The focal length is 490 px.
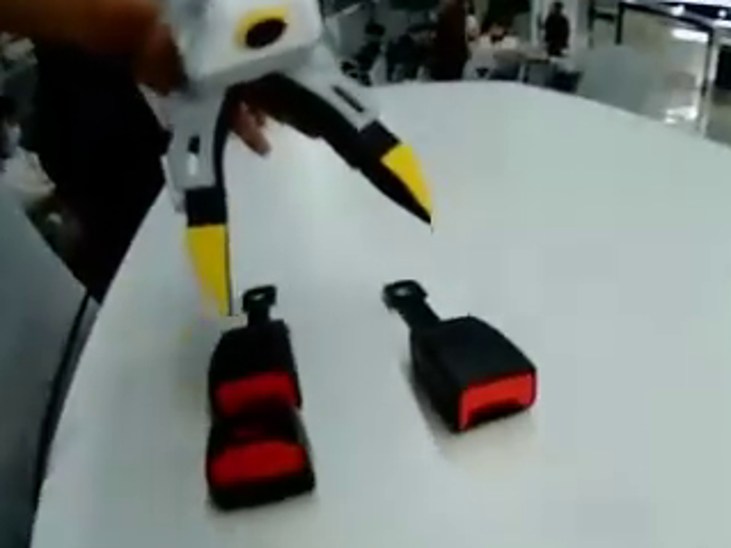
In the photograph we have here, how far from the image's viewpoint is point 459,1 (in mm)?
5115

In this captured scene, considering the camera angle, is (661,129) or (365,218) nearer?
(365,218)

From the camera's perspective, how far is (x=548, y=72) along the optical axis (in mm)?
4532

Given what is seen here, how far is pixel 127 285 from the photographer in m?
0.437

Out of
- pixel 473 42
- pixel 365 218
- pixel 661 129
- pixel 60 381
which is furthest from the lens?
pixel 473 42

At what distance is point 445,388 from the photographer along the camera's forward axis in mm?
230

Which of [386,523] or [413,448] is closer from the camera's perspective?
[386,523]

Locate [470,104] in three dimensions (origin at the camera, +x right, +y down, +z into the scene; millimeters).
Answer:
(251, -442, 1171)

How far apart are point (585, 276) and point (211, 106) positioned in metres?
0.303

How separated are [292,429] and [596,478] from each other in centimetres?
14.7

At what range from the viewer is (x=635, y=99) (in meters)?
1.422

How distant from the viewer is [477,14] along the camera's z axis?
5.139m

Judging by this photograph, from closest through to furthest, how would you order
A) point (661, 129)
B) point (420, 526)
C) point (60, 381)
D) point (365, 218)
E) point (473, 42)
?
point (420, 526) → point (60, 381) → point (365, 218) → point (661, 129) → point (473, 42)

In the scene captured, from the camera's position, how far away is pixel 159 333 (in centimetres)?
35.2

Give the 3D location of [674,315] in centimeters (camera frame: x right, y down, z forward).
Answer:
(22.9, 2.3, 30.8)

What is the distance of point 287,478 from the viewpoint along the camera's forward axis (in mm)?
198

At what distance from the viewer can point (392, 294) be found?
35.3 centimetres

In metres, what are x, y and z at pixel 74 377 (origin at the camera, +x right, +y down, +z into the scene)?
(-0.225, 0.065, 0.316)

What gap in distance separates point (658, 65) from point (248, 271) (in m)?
1.588

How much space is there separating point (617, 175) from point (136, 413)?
648 millimetres

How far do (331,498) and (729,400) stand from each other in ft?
0.792

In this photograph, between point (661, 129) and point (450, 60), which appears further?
point (450, 60)

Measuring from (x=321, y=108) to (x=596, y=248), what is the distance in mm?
288
